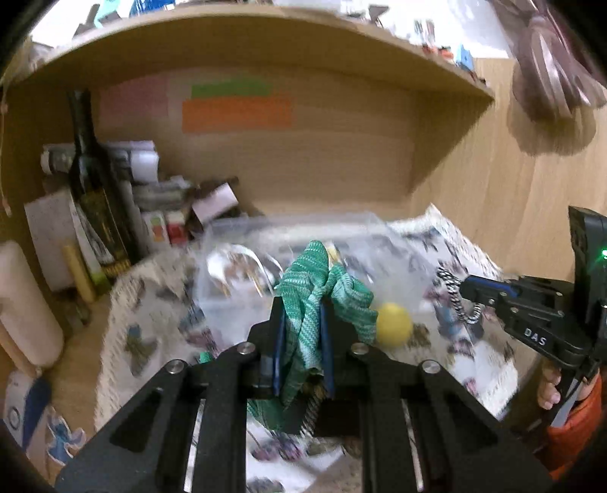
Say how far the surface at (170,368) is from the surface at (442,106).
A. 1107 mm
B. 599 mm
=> B. 599 mm
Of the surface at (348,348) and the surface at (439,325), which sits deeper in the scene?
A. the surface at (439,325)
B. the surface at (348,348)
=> A. the surface at (439,325)
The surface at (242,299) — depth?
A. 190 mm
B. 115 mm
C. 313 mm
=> A. 190 mm
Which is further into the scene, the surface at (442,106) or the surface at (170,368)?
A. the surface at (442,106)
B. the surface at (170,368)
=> A. the surface at (442,106)
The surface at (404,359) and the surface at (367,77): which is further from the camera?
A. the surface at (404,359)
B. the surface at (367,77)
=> B. the surface at (367,77)
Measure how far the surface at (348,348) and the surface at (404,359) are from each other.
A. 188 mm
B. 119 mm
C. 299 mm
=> A. 188 mm
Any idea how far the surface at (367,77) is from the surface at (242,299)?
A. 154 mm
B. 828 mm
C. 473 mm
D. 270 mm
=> C. 473 mm
